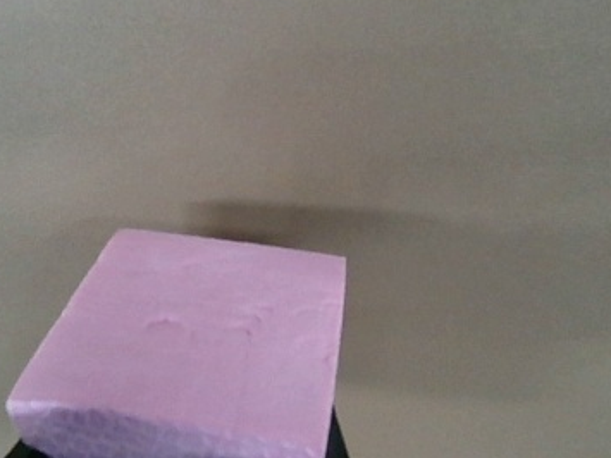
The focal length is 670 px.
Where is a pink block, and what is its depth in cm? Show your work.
Pixel: (174, 395)
Edges: (7, 403), (325, 441)
Apparent size = sqrt((325 - 7)^2 + (441 - 403)^2) = 320 px
Real size ≈ 5.8 cm
Distance from the camera = focal length * real size / apparent size = 670 * 5.8 / 320 = 12.1 cm
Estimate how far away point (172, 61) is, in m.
0.180
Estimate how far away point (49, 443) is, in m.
0.126
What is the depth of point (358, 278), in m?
0.201
